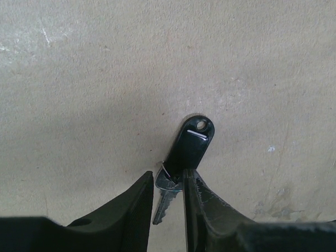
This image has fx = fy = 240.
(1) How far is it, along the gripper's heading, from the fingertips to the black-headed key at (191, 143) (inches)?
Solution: 0.7 inches or so.
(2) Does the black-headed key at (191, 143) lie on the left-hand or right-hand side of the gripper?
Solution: From what I can see, right.
